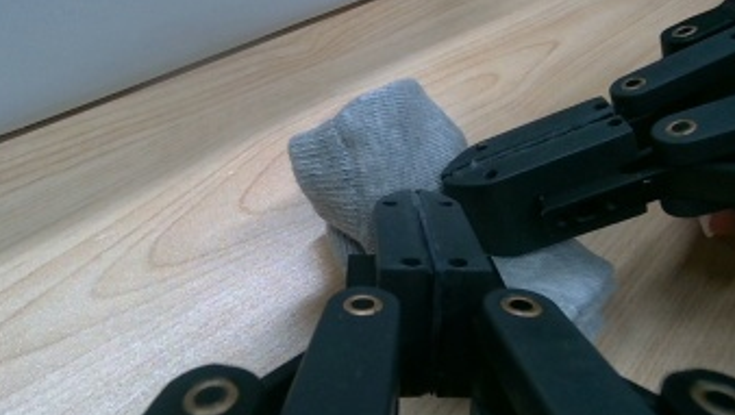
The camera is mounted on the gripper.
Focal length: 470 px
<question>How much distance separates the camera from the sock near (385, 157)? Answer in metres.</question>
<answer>The camera is 0.098 metres from the sock near (385, 157).</answer>
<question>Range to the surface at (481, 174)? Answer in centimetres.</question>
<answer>I'd say 9.4 centimetres.</answer>
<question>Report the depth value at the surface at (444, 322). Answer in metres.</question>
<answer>About 0.073 metres.</answer>
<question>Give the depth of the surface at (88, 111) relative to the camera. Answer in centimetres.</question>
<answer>15.7 centimetres, roughly.</answer>
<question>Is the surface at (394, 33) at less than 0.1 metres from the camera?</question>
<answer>no</answer>
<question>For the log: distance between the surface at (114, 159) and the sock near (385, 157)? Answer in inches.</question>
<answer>I'd say 3.8 inches.</answer>
